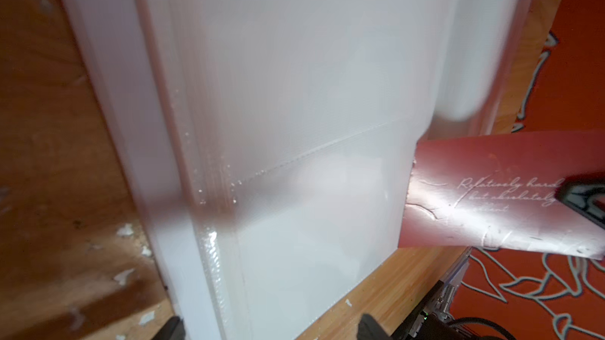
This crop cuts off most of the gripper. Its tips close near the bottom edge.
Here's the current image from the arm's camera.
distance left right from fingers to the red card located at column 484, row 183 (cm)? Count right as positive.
15.3
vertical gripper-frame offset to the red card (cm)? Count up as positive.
0.7
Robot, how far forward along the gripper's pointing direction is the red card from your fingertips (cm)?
10.0
